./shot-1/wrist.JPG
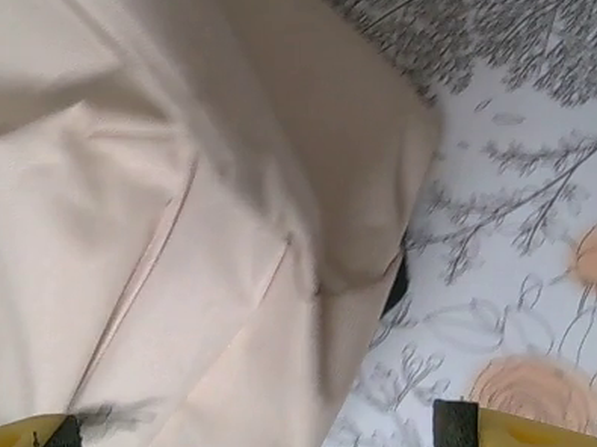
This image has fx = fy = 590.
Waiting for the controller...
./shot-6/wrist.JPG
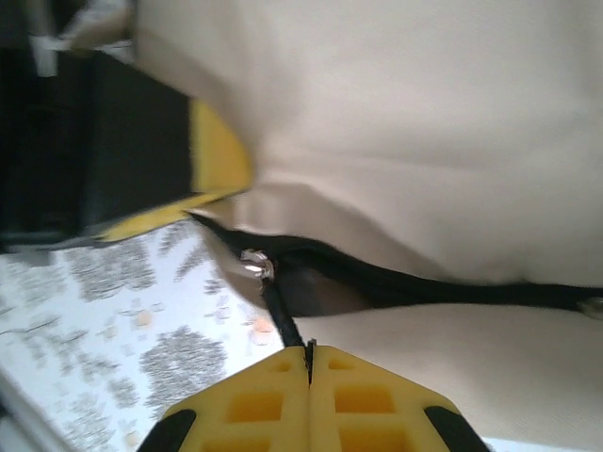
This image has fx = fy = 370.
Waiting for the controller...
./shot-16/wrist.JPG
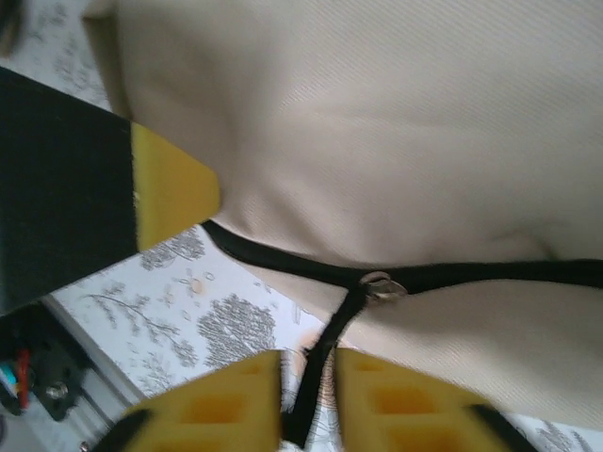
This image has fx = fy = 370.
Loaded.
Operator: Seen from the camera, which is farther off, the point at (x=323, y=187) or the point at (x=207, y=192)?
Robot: The point at (x=323, y=187).
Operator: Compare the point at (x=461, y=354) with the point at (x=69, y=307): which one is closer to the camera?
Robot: The point at (x=461, y=354).
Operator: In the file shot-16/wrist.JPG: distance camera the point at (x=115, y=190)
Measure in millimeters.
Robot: 96mm.
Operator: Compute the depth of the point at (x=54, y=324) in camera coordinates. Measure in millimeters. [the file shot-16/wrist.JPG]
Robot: 303mm.
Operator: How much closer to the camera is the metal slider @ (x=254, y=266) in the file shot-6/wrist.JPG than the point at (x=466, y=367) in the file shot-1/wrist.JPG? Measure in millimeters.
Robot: 27mm.
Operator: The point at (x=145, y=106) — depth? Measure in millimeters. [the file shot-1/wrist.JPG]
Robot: 167mm.
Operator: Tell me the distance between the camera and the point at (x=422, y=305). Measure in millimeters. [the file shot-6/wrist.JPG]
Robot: 157mm.
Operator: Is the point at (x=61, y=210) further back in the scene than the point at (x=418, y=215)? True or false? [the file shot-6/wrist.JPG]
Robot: False.
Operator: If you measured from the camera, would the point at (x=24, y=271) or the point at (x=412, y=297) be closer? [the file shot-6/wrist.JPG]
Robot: The point at (x=412, y=297).
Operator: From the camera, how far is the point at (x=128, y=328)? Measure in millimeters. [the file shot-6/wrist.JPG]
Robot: 223mm.
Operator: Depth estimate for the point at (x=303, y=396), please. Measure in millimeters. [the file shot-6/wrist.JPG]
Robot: 67mm.
